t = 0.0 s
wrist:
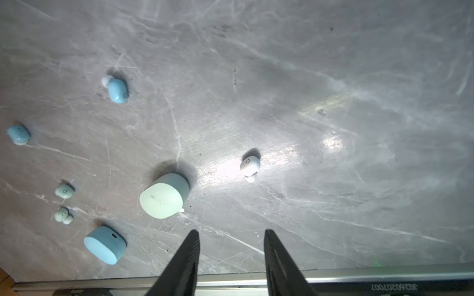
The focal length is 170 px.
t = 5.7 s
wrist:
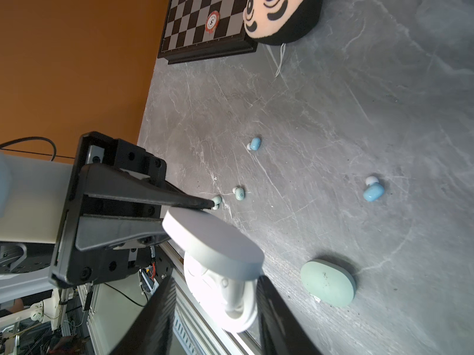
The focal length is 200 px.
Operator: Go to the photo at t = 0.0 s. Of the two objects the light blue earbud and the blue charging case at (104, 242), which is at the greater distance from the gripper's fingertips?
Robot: The blue charging case
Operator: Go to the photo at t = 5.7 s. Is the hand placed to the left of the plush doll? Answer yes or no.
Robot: Yes
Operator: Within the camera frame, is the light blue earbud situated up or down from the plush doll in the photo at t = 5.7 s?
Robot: Down
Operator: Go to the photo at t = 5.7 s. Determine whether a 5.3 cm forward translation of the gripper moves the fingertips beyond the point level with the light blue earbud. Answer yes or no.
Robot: No
